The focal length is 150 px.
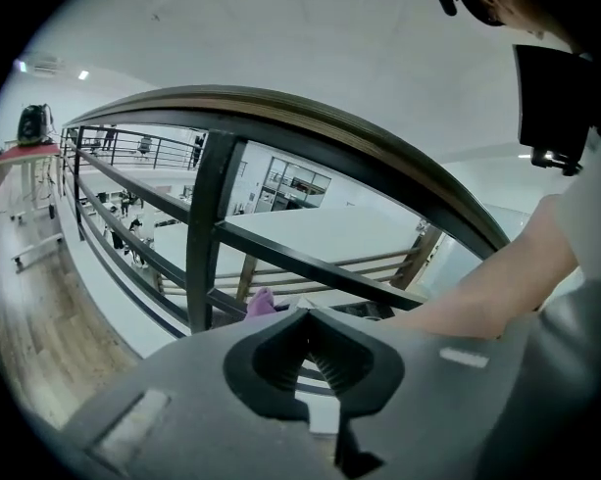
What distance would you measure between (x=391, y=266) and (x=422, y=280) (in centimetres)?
199.4

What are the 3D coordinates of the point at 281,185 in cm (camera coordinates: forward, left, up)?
(748.7, 98.7, 286.3)

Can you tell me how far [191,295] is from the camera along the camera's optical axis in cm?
30.5

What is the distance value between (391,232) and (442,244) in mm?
2141

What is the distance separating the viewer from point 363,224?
165.9 centimetres

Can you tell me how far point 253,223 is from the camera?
1840mm

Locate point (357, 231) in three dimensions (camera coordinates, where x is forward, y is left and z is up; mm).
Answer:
(1686, -674, 98)

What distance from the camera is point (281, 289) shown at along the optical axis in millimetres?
1998

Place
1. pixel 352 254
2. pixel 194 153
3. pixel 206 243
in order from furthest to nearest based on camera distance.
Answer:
pixel 194 153 → pixel 352 254 → pixel 206 243

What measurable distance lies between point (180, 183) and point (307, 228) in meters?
4.825

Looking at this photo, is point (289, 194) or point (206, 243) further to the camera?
point (289, 194)

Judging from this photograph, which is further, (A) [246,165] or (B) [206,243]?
(A) [246,165]

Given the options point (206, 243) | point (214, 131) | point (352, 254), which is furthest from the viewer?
point (352, 254)

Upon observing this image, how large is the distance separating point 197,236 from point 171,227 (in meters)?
2.728

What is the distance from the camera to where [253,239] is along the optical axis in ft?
0.834

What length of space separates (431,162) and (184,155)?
19.392 feet

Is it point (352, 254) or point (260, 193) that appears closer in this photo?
point (352, 254)

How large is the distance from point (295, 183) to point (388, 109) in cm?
548.4

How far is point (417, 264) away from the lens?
153.9 cm

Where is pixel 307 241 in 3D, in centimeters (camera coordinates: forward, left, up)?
(179.9, -8.3, -1.8)

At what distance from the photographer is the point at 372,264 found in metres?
1.744

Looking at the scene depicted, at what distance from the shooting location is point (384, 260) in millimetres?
1712

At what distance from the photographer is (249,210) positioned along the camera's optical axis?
306.68 inches
